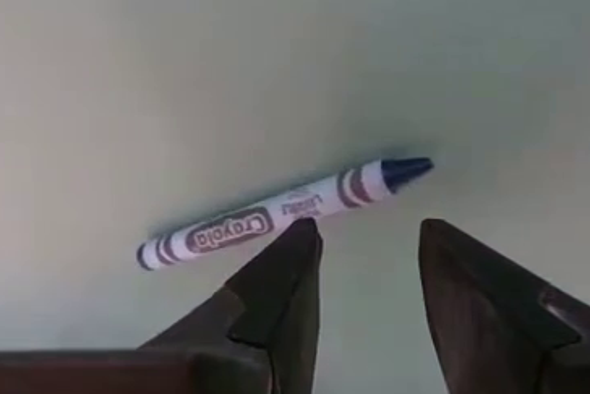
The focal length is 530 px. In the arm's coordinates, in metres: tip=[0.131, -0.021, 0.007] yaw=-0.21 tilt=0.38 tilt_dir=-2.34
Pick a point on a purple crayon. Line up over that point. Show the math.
Purple crayon: pixel (365, 184)
Going straight down, the gripper lands at: (381, 182)
Error right in the picture ≈ -0.004 m
Error up in the picture ≈ -0.001 m
Picture right, in the arm's axes = (cos(yaw), sin(yaw)) = (cos(-0.21), sin(-0.21)) = (0.978, -0.208)
Picture up, in the arm's axes = (-sin(yaw), cos(yaw)) = (0.208, 0.978)
Move = error right · picture right + error up · picture up = -0.004 · (0.978, -0.208) + (-0.001) · (0.208, 0.978) = (-0.004, 0.000) m
Goal = tip + move = (0.131, -0.021) + (-0.004, 0.000) = (0.127, -0.021) m
Length of the move = √((-0.004)² + 0.000²) = 0.004 m
Lined up before the move (within 0.02 m)? 0.004 < 0.02, so yes
